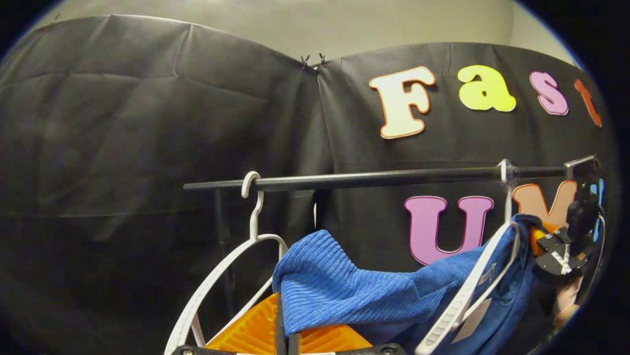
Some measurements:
Compute the depth of the surface at (377, 262) in camera coordinates. -> 29.5 inches
How far does the surface at (390, 135) lie from the point of view of this shot? -> 31.4 inches
How far is the surface at (422, 240) from where the picture was taken? -> 26.1 inches
Does the surface at (117, 98) or the surface at (467, 216) sit farther from the camera? -> the surface at (467, 216)
What depth does the camera see the surface at (383, 143) at? -> 32.0 inches
If you measured straight from the surface at (117, 98) to the surface at (390, 135) with a ruler, what would you get? -> 34.0 inches
